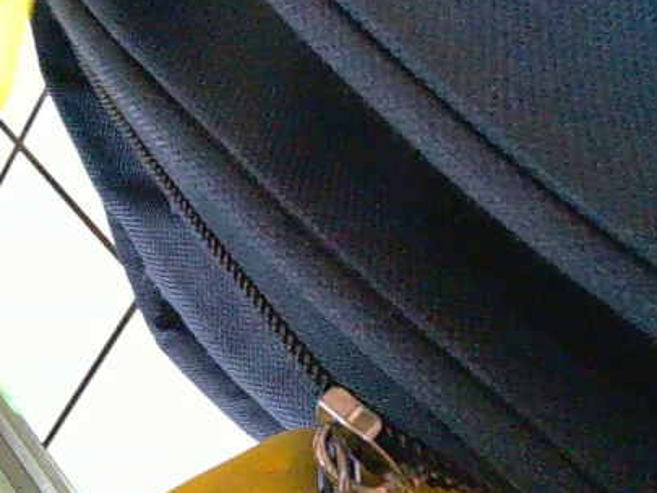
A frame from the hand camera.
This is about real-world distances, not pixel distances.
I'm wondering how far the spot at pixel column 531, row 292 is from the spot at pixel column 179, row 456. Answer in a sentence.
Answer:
The direct distance between the spot at pixel column 179, row 456 and the spot at pixel column 531, row 292 works out to 8.9 in.
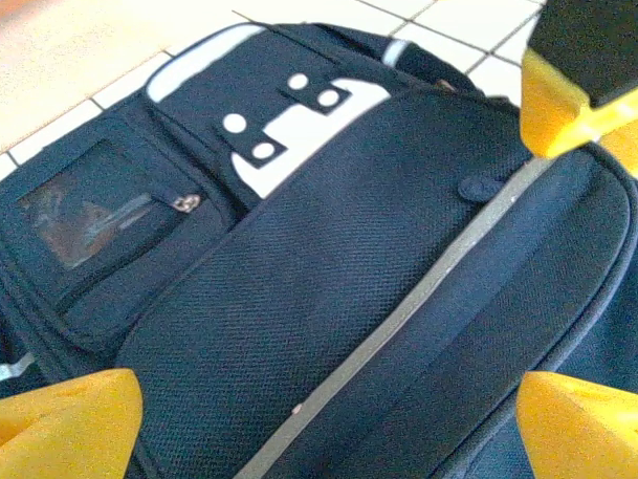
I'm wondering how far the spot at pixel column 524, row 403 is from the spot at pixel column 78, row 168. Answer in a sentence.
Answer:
The direct distance between the spot at pixel column 78, row 168 and the spot at pixel column 524, row 403 works out to 12.0 in.
